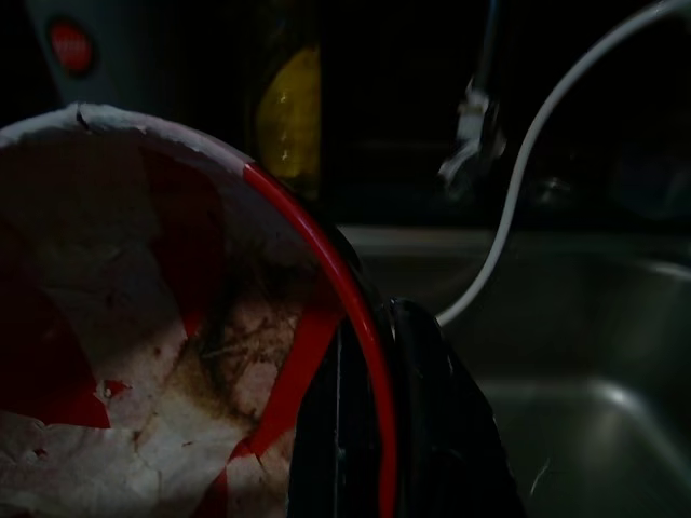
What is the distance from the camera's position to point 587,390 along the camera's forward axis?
52.8 cm

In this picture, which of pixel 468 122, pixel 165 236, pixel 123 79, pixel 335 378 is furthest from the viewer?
pixel 468 122

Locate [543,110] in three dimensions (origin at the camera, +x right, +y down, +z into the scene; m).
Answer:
(0.175, -0.123, 0.382)

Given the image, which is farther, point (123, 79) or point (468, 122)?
point (468, 122)

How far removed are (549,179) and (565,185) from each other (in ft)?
0.064

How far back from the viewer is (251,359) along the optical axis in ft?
0.398

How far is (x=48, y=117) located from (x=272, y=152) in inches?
16.69

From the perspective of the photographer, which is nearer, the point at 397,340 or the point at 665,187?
the point at 397,340

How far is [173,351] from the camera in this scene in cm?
12.8

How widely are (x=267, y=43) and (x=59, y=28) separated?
172 millimetres

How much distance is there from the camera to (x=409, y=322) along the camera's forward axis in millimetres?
81

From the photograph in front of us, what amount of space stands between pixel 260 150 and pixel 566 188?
362mm

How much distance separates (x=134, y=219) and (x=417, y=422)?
0.084 meters

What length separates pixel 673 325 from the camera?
18.29 inches

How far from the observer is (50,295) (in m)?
0.118

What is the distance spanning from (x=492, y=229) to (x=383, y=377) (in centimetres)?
43.8

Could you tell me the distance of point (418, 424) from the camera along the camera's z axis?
66mm

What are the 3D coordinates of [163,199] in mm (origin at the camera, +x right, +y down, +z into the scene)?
(-43, -12, 103)

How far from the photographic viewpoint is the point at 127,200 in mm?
103

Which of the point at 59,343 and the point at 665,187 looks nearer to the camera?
the point at 59,343

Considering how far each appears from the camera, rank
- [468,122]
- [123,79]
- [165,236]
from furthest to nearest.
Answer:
[468,122] > [123,79] > [165,236]

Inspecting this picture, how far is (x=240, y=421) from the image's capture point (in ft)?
0.406

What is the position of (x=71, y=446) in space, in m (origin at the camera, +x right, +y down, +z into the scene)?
(-0.079, 0.057, 0.125)
